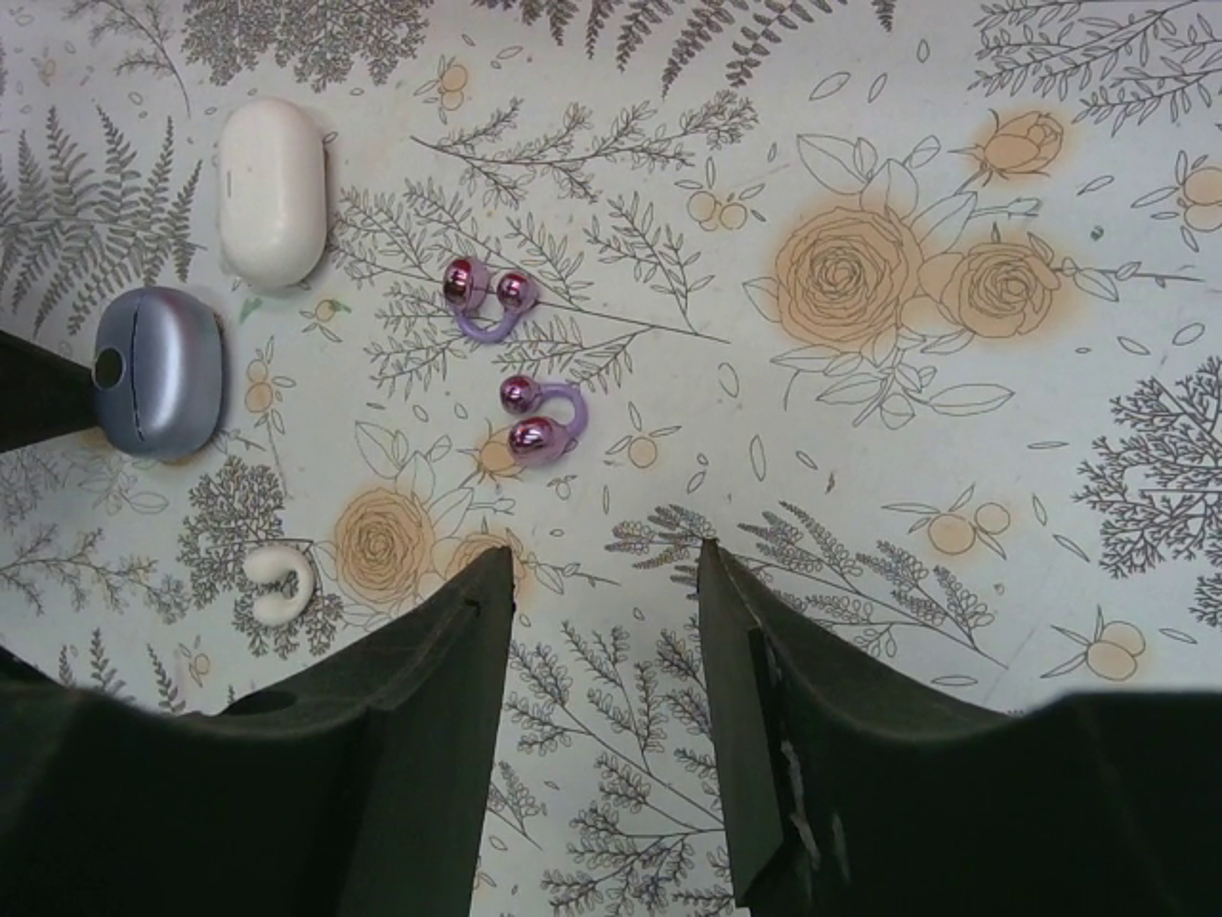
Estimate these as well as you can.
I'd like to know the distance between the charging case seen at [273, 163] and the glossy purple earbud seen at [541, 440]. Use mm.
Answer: 138 millimetres.
